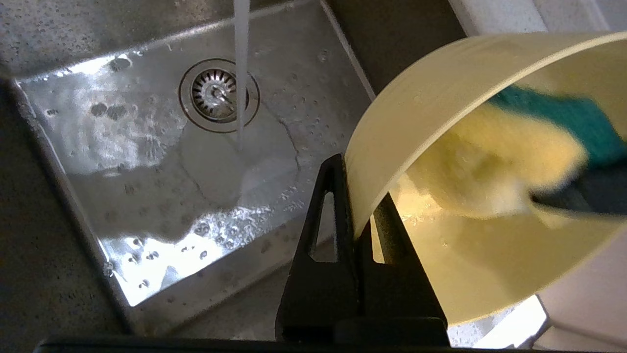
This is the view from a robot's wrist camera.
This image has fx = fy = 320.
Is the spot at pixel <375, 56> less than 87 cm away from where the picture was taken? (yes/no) yes
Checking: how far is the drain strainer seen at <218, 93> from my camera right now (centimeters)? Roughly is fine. It's 49 cm away.
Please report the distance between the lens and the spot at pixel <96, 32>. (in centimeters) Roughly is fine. It's about 42 cm away.
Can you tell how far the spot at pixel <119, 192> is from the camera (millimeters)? About 431 mm.
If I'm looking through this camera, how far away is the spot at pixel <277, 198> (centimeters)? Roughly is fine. 49 cm from the camera.
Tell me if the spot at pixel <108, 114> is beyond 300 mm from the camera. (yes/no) yes
